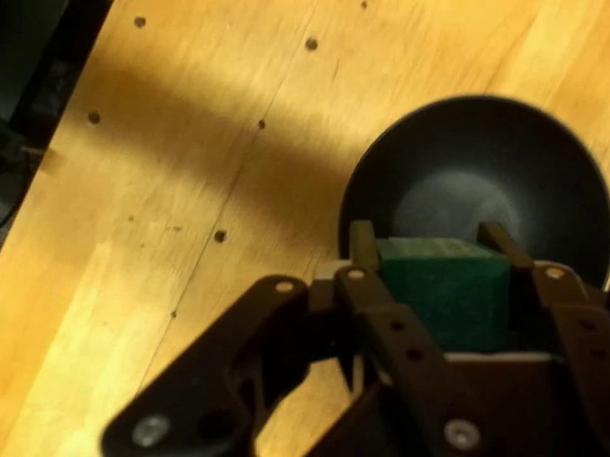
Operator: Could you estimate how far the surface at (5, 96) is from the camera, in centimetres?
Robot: 40.5 cm.
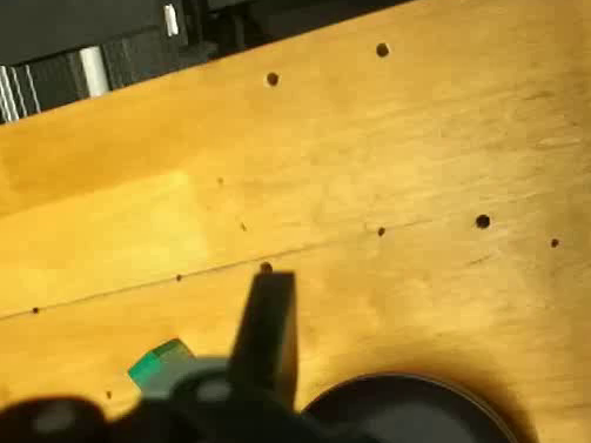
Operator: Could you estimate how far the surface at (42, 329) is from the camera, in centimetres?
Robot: 70.5 cm.
